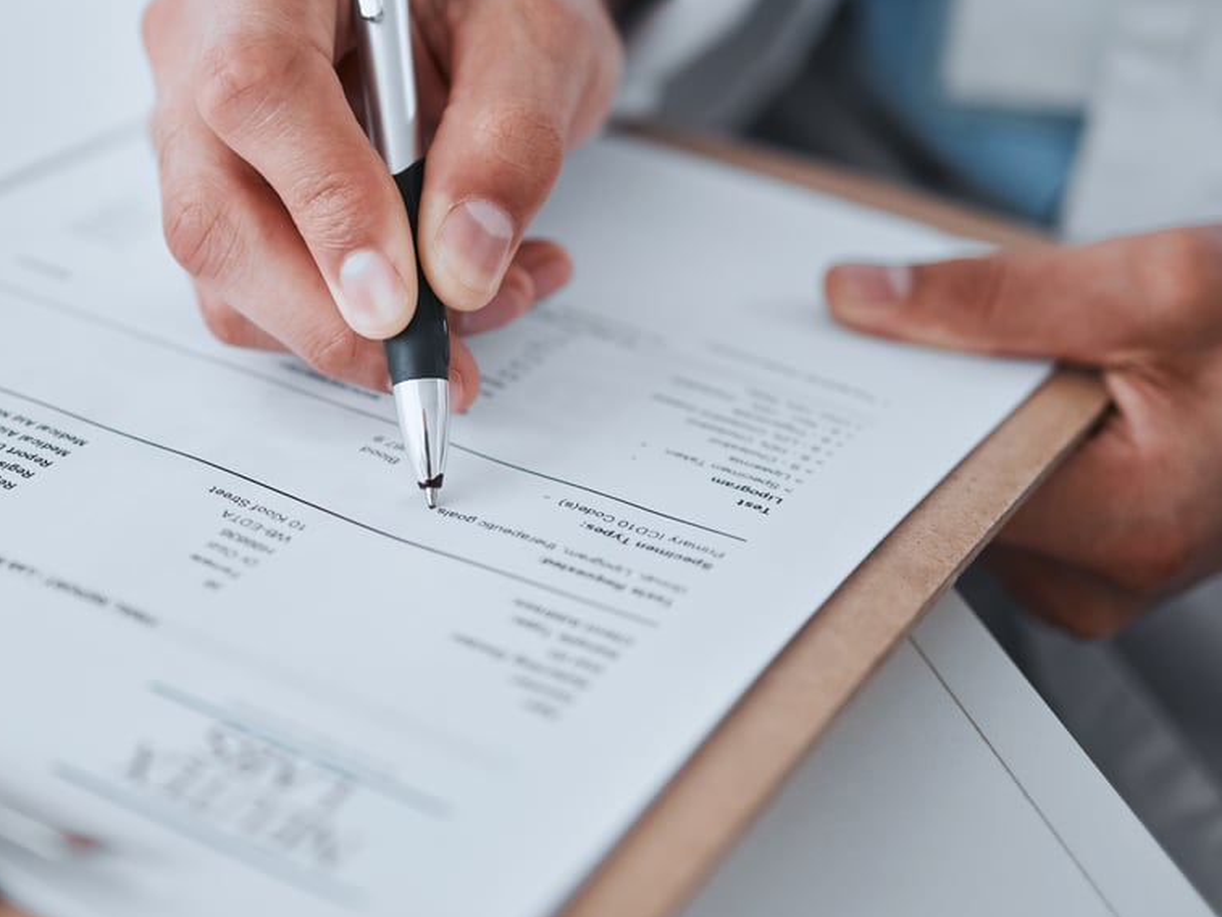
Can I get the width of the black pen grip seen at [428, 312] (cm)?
1.2 cm
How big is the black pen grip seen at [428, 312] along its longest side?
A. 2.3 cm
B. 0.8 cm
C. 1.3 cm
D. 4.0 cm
D. 4.0 cm
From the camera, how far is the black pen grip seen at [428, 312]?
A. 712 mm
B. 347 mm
B. 347 mm
